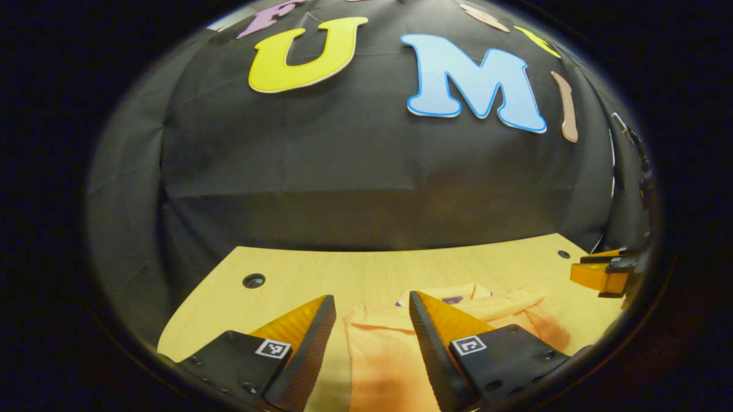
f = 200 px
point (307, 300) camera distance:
313 millimeters.
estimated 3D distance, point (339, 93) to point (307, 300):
502 millimeters.
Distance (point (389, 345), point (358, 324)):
68 millimeters.
